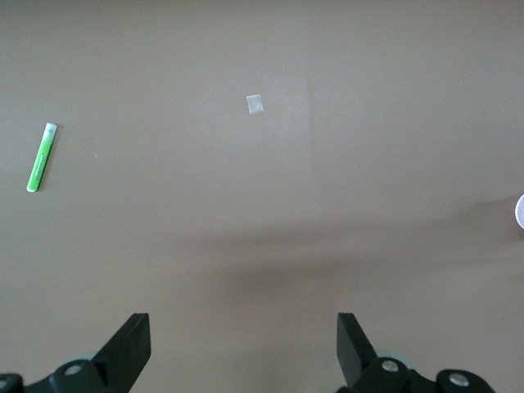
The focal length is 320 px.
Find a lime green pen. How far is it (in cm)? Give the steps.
Location: (46, 143)
Opposite edges: (31, 192), (52, 124)
Size in the image = sqrt((52 - 31)^2 + (192 - 124)^2) = 71 px
Actual size ≈ 13.0 cm
Distance = focal length * actual size / size in the image = 320 * 13.0 / 71 = 58.6 cm
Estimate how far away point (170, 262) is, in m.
0.578
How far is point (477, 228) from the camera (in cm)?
54.1
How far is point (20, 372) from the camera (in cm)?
62.5
